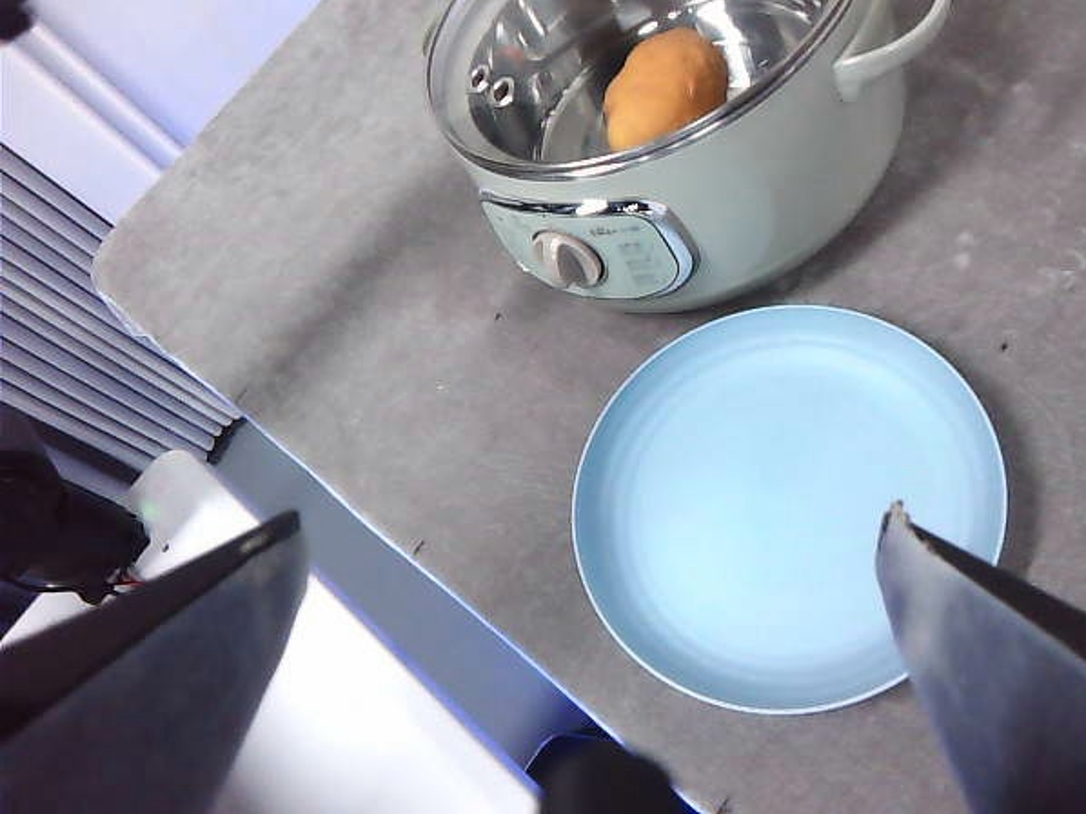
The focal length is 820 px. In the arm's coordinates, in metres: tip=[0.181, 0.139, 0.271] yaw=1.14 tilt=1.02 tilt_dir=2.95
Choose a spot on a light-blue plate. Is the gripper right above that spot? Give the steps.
Light-blue plate: pixel (749, 458)
Going straight down, the gripper lands at: (814, 782)
Gap right in the picture ≈ -0.010 m
Gap up in the picture ≈ 0.147 m
Picture right, in the arm's axes = (cos(yaw), sin(yaw)) = (cos(1.14), sin(1.14)) = (0.418, 0.909)
Picture up, in the arm's axes = (-sin(yaw), cos(yaw)) = (-0.909, 0.418)
Move = gap right × picture right + gap up × picture up = -0.010 × (0.418, 0.909) + 0.147 × (-0.909, 0.418) = (-0.138, 0.052) m
Goal = tip + move = (0.181, 0.139) + (-0.138, 0.052) = (0.043, 0.191) m
Distance to move = √((-0.138)² + 0.052²) = 0.147 m
Lined up (within 0.02 m)? 0.147 ≥ 0.02, so no
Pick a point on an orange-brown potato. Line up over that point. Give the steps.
Orange-brown potato: pixel (672, 79)
Going straight down, the gripper lands at: (814, 782)
Gap right in the picture ≈ -0.013 m
Gap up in the picture ≈ 0.316 m
Picture right, in the arm's axes = (cos(yaw), sin(yaw)) = (cos(1.14), sin(1.14)) = (0.418, 0.909)
Picture up, in the arm's axes = (-sin(yaw), cos(yaw)) = (-0.909, 0.418)
Move = gap right × picture right + gap up × picture up = -0.013 × (0.418, 0.909) + 0.316 × (-0.909, 0.418) = (-0.293, 0.120) m
Goal = tip + move = (0.181, 0.139) + (-0.293, 0.120) = (-0.112, 0.259) m
Distance to move = √((-0.293)² + 0.120²) = 0.317 m
Lined up before the move (within 0.02 m)? 0.317 ≥ 0.02, so no
